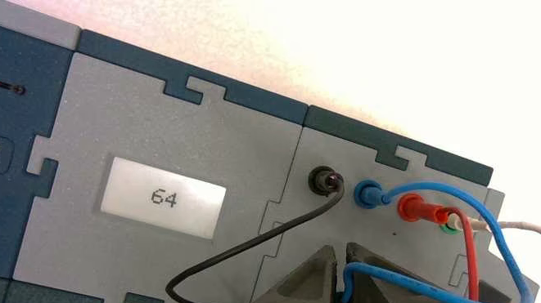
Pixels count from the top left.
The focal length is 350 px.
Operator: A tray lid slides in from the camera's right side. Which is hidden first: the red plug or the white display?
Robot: the red plug
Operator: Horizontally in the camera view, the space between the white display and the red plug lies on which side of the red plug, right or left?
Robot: left
